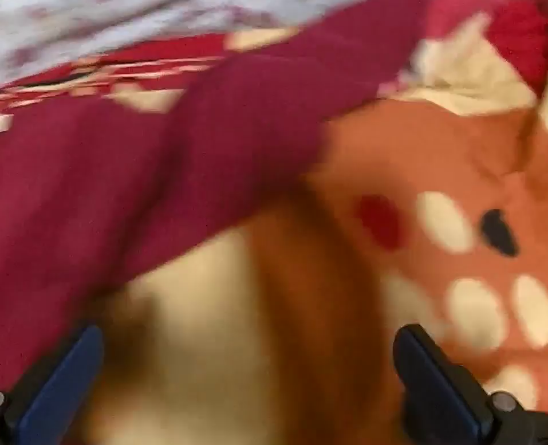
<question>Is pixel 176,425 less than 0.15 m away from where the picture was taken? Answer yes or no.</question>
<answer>yes</answer>
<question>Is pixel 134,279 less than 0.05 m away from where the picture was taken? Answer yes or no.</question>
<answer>no</answer>
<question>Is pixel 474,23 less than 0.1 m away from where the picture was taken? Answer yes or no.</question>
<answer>no</answer>
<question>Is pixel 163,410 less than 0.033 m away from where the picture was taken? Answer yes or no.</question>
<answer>no</answer>
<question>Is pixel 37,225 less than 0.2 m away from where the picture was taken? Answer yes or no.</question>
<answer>yes</answer>
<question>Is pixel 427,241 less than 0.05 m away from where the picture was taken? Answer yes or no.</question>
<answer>no</answer>
